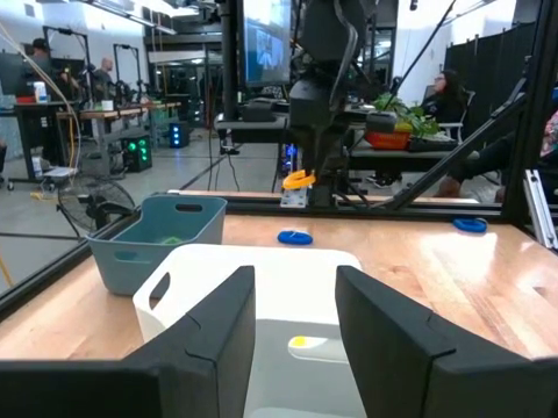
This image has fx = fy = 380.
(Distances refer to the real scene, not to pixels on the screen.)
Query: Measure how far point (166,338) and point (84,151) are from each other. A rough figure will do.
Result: 4.8 m
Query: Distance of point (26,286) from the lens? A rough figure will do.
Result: 0.4 m
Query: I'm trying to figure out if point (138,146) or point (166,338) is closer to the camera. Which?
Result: point (166,338)
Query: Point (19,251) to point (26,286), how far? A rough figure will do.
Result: 2.6 m
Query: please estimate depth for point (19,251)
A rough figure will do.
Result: 2.5 m
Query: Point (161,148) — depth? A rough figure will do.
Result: 5.3 m
